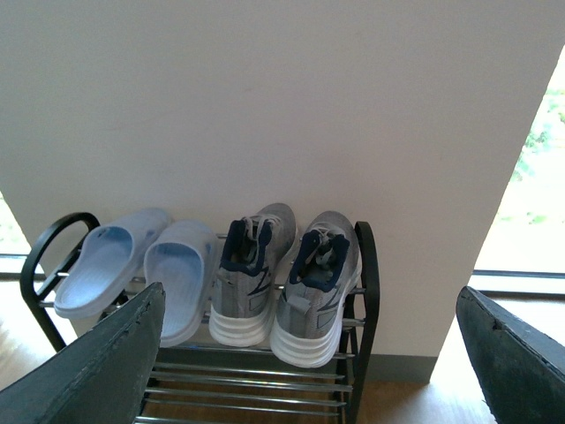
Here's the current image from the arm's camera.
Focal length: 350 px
From the lens, the sneakers seen at [252, 275] are about 0.419 metres away.
Measured from the camera, the spot at [126, 397] is 0.080 metres away.
The camera's distance to the spot at [315, 67] comes out to 0.506 metres.
